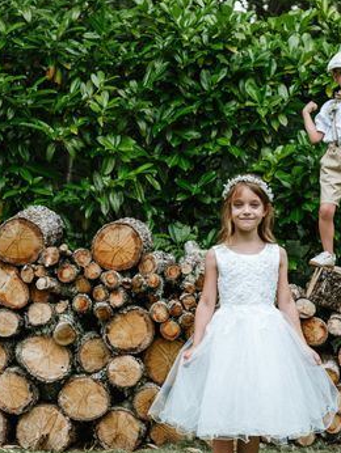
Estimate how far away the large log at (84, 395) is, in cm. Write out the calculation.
Opposite edges: (57, 399), (111, 399)
True span ≈ 33.8 cm
Span in pixels = 111 − 57 = 54 px
Focal length ≈ 1020 px
Depth = focal length × true span ÷ span in pixels = 1020 × 33.8 ÷ 54 = 638.4 cm
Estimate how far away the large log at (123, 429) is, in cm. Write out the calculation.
Opposite edges: (94, 429), (146, 429)
True span ≈ 32.8 cm
Span in pixels = 146 − 94 = 52 px
Depth = focal length × true span ÷ span in pixels = 1020 × 32.8 ÷ 52 = 643.4 cm
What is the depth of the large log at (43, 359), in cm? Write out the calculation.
Opposite edges: (16, 358), (72, 358)
True span ≈ 35.1 cm
Span in pixels = 72 − 16 = 56 px
Depth = focal length × true span ÷ span in pixels = 1020 × 35.1 ÷ 56 = 639.3 cm
